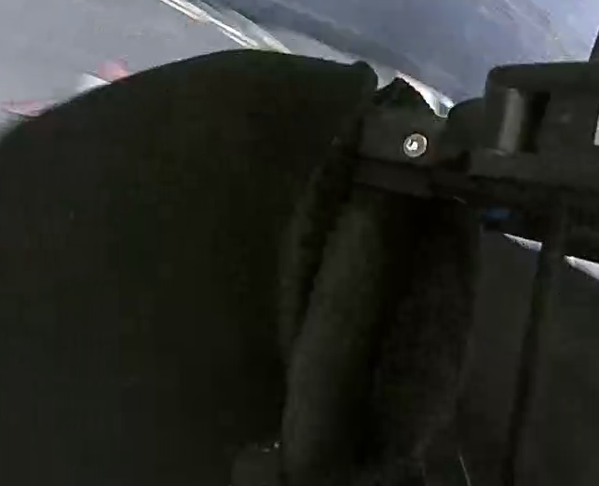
(1) how far away is point (158, 368) from the camera in this shot
Roughly is fine.
Solution: It's 7 inches away.
(2) how far away is point (159, 365) from the camera in this shot
Roughly is fine.
Solution: It's 7 inches away.
(3) how far away is point (453, 97) from the camera in this shot
Roughly is fine.
Solution: It's 18 inches away.
(4) how far away is point (76, 423) from the camera in this shot
Roughly is fine.
Solution: It's 6 inches away.
(5) how far away is point (114, 414) from the camera in this shot
Roughly is fine.
Solution: It's 6 inches away.
(6) how far away is point (240, 40) from the camera in this shot
Roughly is fine.
Solution: It's 13 inches away.
(7) depth from camera for point (47, 287)
Roughly is fine.
Solution: I'd estimate 7 inches.
